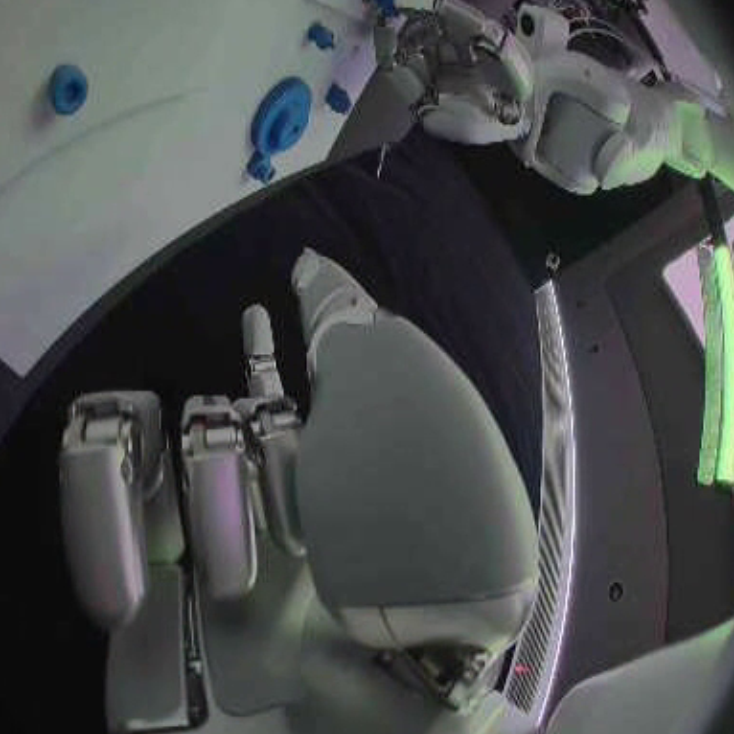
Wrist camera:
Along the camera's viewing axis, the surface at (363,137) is 15.4 in out.
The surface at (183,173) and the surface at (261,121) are 2.7 in apart.
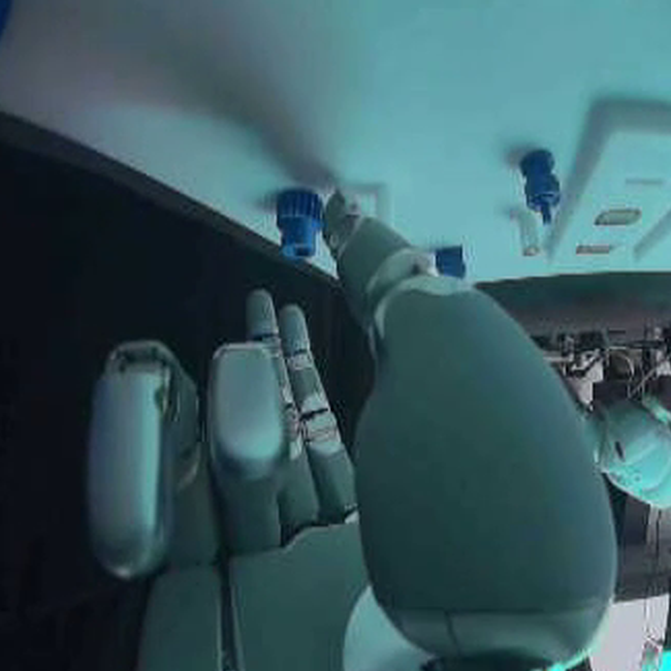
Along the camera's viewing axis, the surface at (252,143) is 3.7 in out.
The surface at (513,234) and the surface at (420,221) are 2.3 in apart.
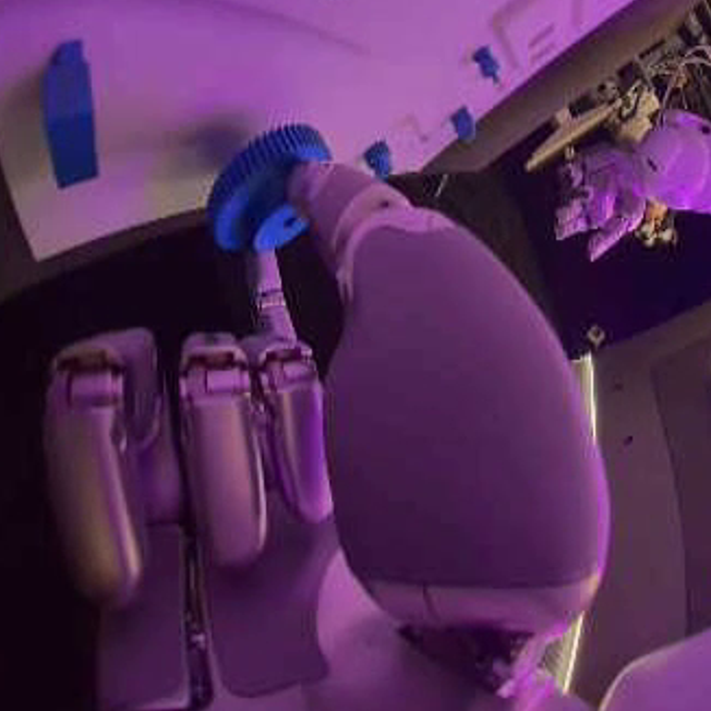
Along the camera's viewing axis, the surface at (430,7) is 3.7 in out.
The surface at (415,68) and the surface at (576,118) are 62.6 in apart.
